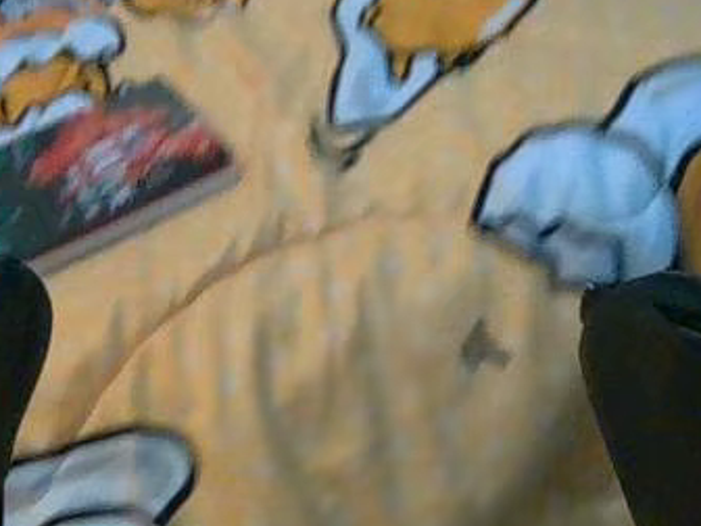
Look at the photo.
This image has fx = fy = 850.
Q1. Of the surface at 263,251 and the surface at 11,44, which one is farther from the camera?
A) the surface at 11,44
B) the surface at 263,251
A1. A) the surface at 11,44

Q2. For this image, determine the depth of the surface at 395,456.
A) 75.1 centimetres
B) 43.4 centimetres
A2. B) 43.4 centimetres

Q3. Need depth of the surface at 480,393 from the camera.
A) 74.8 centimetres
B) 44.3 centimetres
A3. B) 44.3 centimetres

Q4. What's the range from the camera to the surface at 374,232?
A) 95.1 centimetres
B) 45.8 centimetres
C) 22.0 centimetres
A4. B) 45.8 centimetres

